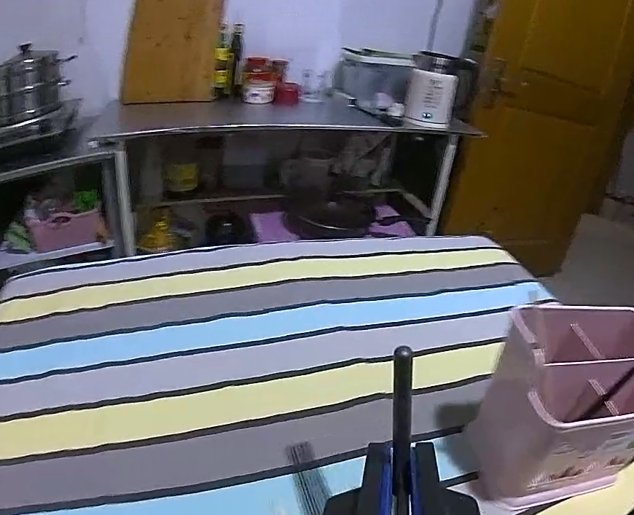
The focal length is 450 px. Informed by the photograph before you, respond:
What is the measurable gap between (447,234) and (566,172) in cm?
65.4

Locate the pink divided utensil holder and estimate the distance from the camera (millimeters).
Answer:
[577, 406], 303 millimeters

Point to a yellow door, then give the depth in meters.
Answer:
(562,42), 1.383 meters

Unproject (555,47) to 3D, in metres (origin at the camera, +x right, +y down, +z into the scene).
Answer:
(0.835, -0.842, 1.389)

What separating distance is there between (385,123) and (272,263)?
2.855ft

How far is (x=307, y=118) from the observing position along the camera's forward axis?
1.289m

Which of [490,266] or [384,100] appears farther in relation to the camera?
[384,100]

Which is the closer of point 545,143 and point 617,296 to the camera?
point 545,143

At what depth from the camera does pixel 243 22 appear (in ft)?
4.649

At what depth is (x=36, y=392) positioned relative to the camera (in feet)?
1.222

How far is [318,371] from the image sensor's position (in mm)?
428

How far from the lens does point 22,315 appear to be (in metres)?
0.471

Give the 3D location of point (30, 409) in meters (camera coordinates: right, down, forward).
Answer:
(-0.287, 0.127, 0.355)

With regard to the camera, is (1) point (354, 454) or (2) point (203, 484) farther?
(1) point (354, 454)

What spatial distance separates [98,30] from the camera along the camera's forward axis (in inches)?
49.83

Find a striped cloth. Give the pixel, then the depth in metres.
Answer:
(154, 384), 0.399 metres

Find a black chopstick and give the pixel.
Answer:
(404,399)

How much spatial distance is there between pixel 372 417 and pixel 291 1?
150.4 cm

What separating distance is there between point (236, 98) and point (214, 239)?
0.521 m

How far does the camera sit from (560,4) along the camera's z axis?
1.289m

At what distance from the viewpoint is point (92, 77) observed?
1.338 metres
